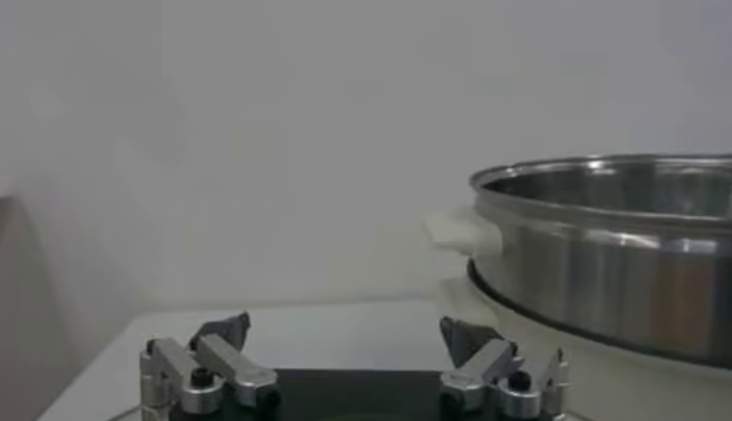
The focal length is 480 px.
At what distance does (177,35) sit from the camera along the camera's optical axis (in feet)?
2.08

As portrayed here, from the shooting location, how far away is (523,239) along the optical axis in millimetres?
310

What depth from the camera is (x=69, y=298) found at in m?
0.72

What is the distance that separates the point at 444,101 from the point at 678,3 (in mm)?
331

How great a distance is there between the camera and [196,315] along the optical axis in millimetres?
697

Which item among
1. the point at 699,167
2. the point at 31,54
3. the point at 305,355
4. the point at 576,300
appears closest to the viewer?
the point at 576,300

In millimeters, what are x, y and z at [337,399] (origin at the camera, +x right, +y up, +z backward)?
(-9, -60, -152)

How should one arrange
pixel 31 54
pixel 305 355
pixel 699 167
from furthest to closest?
pixel 31 54 > pixel 305 355 > pixel 699 167

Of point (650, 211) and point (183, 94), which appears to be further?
point (183, 94)

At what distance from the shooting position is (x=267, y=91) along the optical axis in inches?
25.94

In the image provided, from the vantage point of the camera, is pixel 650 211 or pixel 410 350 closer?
pixel 650 211

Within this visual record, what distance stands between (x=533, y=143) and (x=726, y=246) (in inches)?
18.50

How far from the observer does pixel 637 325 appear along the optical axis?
26.9 cm

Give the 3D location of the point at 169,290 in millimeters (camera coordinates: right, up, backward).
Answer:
(-303, -122, -719)

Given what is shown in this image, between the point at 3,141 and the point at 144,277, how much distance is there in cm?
28.2

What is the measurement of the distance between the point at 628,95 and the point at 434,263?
35.5 cm

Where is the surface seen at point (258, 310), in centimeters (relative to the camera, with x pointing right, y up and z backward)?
(-16.1, -14.8, -70.6)

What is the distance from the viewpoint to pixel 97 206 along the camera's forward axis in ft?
2.25

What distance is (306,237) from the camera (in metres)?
0.71

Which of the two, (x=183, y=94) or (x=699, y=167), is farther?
(x=183, y=94)

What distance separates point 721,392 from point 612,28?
0.55 metres

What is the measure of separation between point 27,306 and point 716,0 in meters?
1.09

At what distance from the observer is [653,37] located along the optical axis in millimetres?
673
